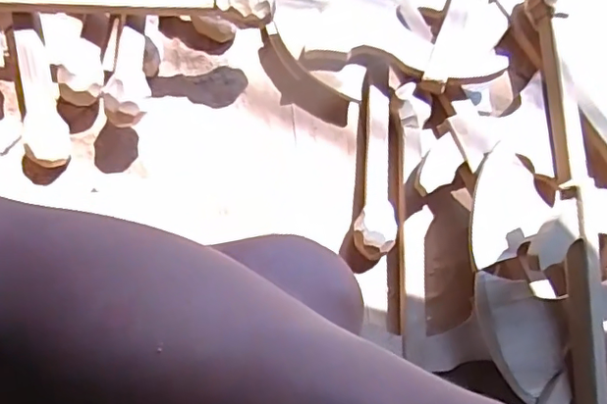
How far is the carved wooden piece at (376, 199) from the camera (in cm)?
70.8
